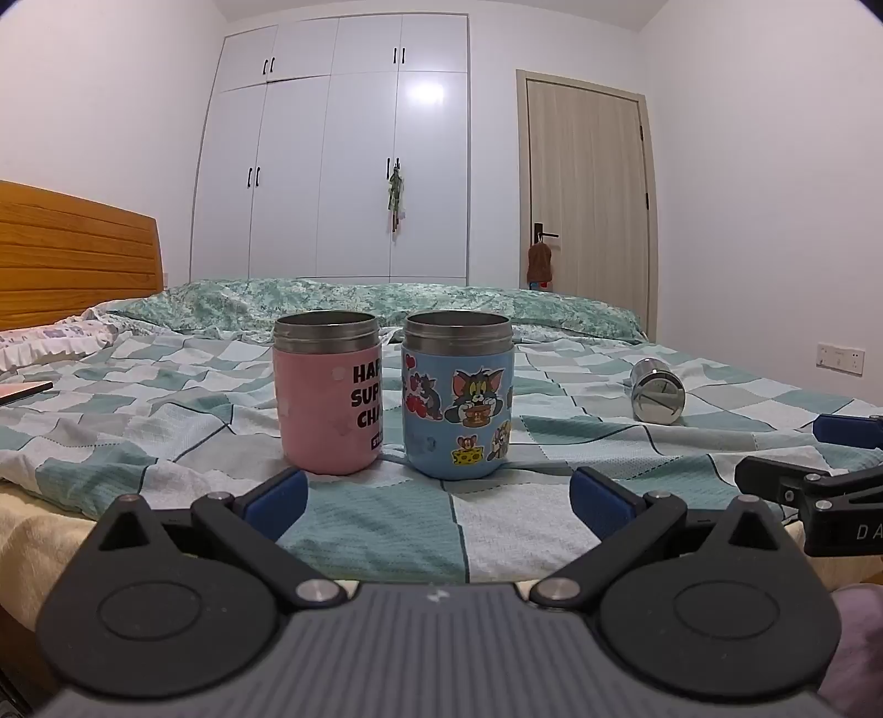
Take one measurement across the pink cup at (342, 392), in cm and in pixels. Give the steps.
True size ≈ 8.0 cm
Edge pixels: (274, 393), (381, 392)
Size in pixels = √((381 - 274)² + (393 - 392)²) = 107 px
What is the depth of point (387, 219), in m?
2.242
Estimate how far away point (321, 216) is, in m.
2.219
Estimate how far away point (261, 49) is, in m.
1.983
